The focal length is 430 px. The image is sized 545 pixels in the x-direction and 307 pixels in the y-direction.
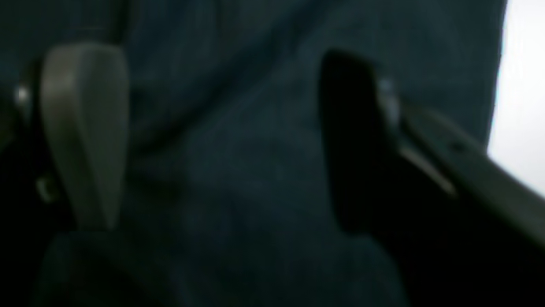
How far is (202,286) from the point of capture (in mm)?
159

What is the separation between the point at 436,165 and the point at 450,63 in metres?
0.117

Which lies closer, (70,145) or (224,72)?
(70,145)

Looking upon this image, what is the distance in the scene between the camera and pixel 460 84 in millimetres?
177

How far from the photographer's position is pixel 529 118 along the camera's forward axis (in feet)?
0.594

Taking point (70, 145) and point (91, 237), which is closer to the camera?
point (70, 145)

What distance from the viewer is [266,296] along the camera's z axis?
0.534ft

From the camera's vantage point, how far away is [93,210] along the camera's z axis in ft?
0.289

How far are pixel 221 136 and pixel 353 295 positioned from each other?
7.6 centimetres

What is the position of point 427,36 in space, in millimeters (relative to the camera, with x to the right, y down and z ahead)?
(61, -47, 178)

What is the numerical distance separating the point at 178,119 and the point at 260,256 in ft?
0.193

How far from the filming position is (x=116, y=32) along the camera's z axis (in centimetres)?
16.1

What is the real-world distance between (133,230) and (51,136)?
89 mm

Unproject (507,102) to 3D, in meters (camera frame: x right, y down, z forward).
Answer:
(0.091, -0.021, 0.180)

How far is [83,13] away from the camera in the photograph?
16.1 cm

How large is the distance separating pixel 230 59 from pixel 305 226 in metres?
0.069

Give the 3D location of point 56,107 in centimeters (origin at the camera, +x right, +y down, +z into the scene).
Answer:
(-3.9, -0.8, 7.3)

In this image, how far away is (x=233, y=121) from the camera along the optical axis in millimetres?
165

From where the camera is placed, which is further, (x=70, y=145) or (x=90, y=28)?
(x=90, y=28)

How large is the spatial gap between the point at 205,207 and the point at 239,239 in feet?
0.056

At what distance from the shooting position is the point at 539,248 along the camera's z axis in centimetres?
5.9
